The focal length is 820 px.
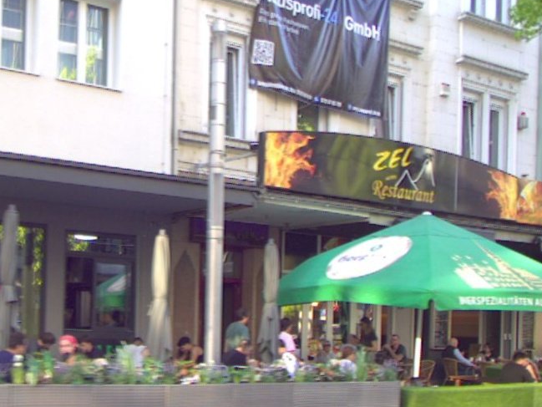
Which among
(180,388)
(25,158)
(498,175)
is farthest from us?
(498,175)

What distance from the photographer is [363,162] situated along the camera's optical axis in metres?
16.1

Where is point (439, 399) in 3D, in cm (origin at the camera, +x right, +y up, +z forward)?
(234, -267, 1213)

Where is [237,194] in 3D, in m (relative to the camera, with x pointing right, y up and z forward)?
(-0.58, 0.15, 13.93)

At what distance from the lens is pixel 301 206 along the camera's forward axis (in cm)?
1580

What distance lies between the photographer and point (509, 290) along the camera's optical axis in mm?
13115

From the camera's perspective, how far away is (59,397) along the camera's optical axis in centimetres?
816

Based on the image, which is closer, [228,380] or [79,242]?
[228,380]

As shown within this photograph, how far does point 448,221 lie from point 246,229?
13.4 ft

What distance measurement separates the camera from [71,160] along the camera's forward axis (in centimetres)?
1182

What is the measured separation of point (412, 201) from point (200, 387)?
28.5ft

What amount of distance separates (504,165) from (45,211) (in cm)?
1307

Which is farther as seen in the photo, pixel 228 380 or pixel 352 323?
pixel 352 323

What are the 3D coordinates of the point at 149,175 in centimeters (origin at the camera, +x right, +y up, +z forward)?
(-189, 44, 1282)

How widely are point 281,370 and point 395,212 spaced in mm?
6659

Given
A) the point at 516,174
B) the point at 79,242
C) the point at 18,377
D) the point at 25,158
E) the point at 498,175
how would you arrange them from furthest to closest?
the point at 516,174, the point at 498,175, the point at 79,242, the point at 25,158, the point at 18,377

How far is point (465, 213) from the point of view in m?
18.0

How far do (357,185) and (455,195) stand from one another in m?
2.88

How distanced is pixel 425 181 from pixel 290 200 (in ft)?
11.6

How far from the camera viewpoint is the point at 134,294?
1523 centimetres

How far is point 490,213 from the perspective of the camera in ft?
61.7

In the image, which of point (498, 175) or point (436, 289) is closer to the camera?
point (436, 289)

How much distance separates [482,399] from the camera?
1272cm
